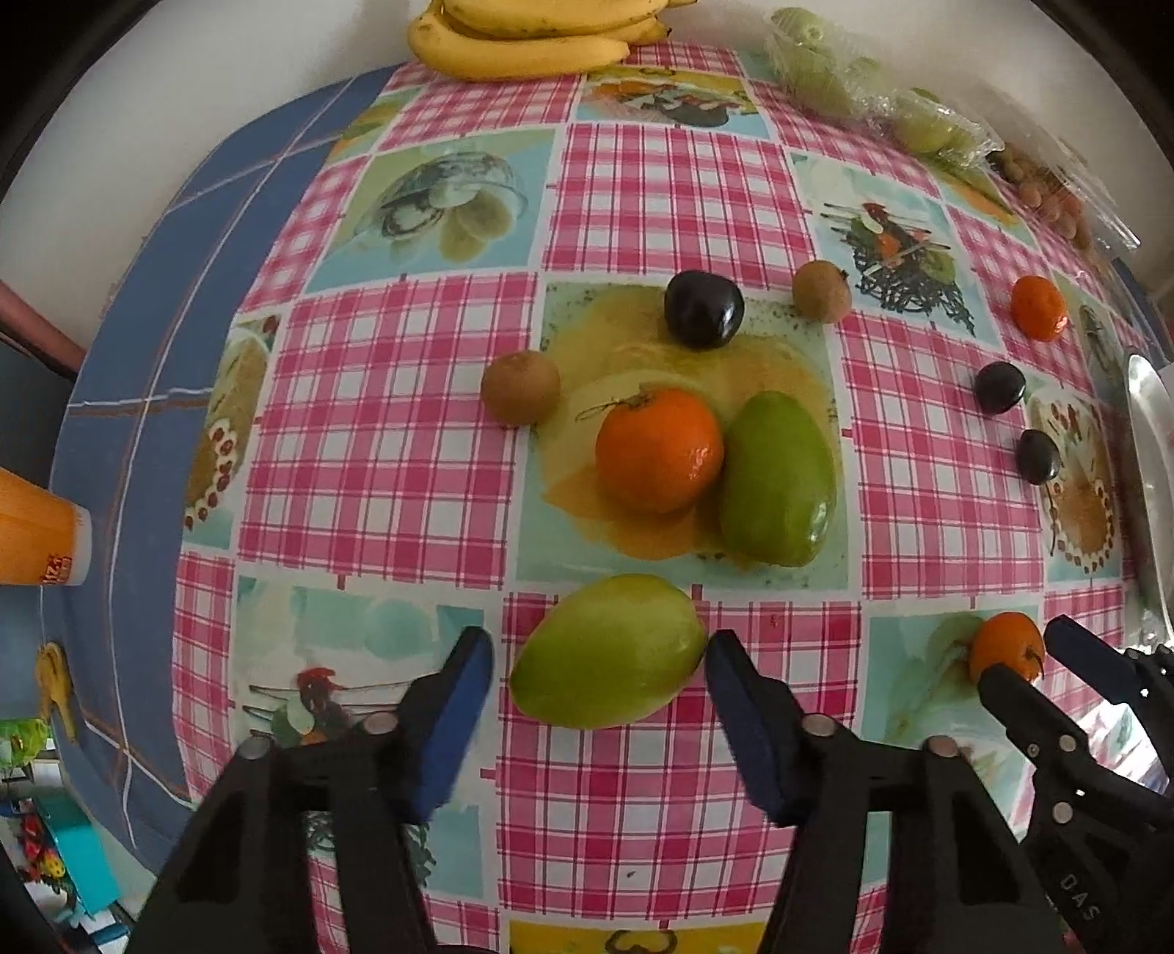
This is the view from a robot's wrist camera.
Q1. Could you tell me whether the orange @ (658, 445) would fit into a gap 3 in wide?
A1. yes

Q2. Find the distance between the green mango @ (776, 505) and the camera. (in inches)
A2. about 4.5 in

